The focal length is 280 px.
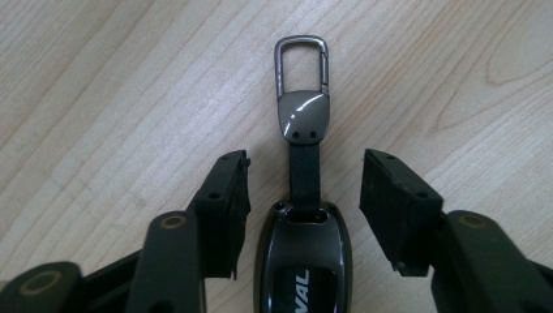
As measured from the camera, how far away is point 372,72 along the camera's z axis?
4.56 inches

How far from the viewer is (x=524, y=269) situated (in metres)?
0.05

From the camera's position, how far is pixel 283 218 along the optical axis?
11.5 centimetres

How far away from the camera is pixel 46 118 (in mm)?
120

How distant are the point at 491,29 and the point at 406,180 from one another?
8.6cm

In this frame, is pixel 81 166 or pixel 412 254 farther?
pixel 81 166

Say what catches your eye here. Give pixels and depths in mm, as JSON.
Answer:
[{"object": "key fob", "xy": [303, 260], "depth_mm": 111}]

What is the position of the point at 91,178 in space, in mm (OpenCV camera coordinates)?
(-81, 10, 124)

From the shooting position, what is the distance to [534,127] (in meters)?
0.12

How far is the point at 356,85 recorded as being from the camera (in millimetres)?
117

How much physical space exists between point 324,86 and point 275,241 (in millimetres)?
66

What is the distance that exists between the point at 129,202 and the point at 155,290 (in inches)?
3.47

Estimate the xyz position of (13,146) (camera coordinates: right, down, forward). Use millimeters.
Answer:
(-114, -4, 122)

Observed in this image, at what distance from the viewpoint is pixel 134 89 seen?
0.12 metres

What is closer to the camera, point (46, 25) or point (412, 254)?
point (412, 254)

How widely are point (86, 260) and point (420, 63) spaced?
0.17m

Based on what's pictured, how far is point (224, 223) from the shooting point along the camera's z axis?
0.234 feet
